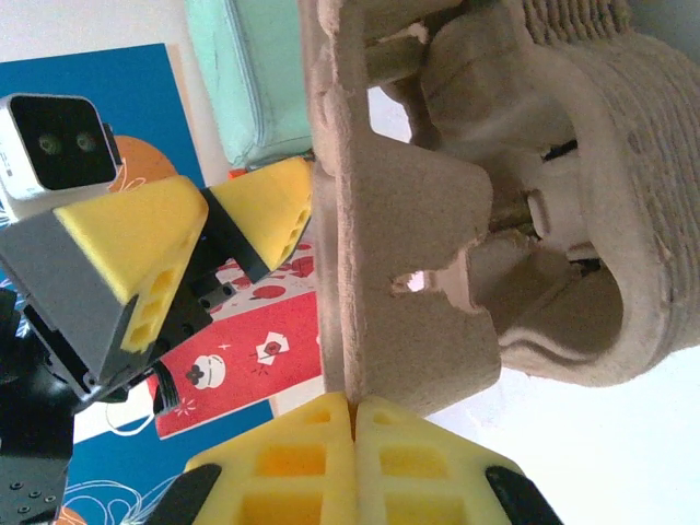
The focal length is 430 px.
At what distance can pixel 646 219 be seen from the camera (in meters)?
0.100

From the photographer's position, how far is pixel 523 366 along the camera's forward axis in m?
0.155

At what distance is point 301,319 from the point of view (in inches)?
18.88

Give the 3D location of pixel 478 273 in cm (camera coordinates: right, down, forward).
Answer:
(5.5, 0.5, 17.9)

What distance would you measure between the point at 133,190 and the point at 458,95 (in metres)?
0.111

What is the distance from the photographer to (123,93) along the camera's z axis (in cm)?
58.2

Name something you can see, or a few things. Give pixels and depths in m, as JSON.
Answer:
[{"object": "top carrier", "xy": [406, 252], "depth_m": 0.100}]

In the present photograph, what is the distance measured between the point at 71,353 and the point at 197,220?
7.4 centimetres

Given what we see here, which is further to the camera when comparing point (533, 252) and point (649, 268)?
point (533, 252)

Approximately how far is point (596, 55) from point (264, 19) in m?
0.339

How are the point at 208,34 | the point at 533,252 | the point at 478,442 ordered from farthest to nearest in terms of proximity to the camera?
the point at 208,34, the point at 478,442, the point at 533,252

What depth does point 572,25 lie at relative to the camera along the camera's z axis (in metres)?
0.117

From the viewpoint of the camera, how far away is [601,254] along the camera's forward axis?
0.112 m

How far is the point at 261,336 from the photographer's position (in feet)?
1.527

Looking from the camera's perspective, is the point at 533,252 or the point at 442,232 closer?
the point at 442,232

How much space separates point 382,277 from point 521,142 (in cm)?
10.0

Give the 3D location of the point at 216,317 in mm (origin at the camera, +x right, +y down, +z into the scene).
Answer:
(-139, 58, 451)

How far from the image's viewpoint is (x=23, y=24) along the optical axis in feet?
1.726
